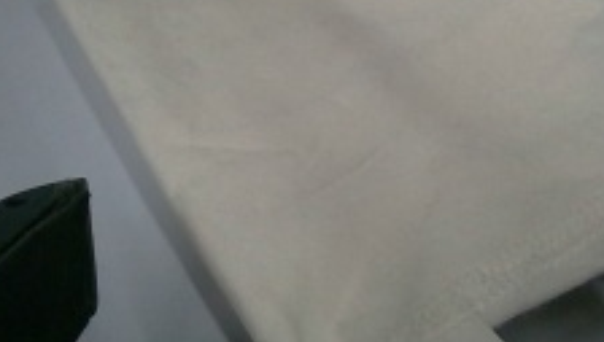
200 mm — is point x=184, y=22 closer than that to the camera?
yes
60 mm — is point x=306, y=82 closer than that to the camera?
no
60 mm — is point x=535, y=235 closer than that to the camera?
no
200 mm — is point x=60, y=119 closer than that to the camera?
yes
